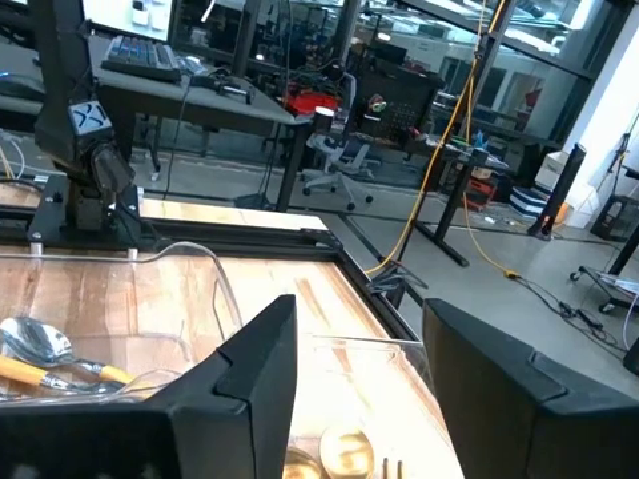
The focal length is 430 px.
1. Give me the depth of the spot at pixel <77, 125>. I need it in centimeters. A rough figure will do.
47 cm
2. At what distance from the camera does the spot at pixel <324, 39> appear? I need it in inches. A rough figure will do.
136 in
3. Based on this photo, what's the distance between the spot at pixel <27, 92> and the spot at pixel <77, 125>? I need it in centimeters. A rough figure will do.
49 cm
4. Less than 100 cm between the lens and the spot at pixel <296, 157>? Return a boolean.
false
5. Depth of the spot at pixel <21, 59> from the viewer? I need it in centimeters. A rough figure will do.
108 cm
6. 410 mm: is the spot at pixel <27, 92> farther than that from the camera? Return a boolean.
true
